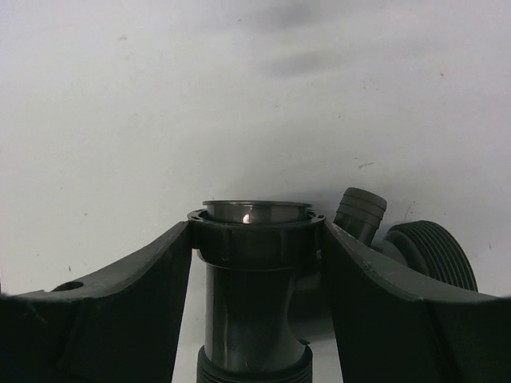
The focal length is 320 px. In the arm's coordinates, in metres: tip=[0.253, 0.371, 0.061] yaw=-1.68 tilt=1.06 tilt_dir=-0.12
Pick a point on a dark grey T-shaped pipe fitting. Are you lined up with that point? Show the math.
Dark grey T-shaped pipe fitting: at (252, 302)
Where the gripper would land if it went straight down: (254, 225)
Gap right in the image ~ 0.000 m
Gap up in the image ~ -0.033 m
Image right, in the arm's axes = (cos(yaw), sin(yaw)) = (cos(-1.68), sin(-1.68)) = (-0.109, -0.994)
Image up, in the arm's axes = (-sin(yaw), cos(yaw)) = (0.994, -0.109)
Move = gap right * image right + gap up * image up = 0.000 * (-0.109, -0.994) + (-0.033) * (0.994, -0.109) = (-0.033, 0.004) m
New position = tip + move = (0.253, 0.371) + (-0.033, 0.004) = (0.220, 0.375) m
Distance to move = sqrt((-0.033)**2 + 0.004**2) = 0.033 m
Lined up (within 0.02 m)? 0.033 >= 0.02, so no
